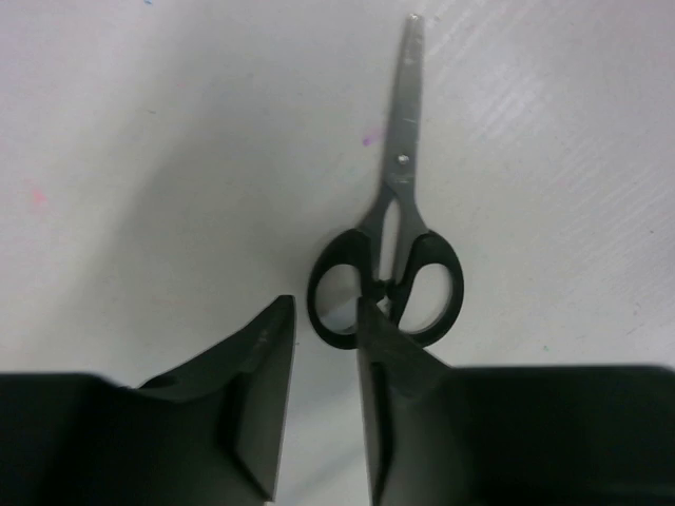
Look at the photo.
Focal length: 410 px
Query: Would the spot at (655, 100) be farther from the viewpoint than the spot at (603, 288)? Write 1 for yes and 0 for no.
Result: 0
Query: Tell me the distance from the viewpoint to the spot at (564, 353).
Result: 19cm
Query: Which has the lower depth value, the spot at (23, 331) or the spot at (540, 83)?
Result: the spot at (540, 83)
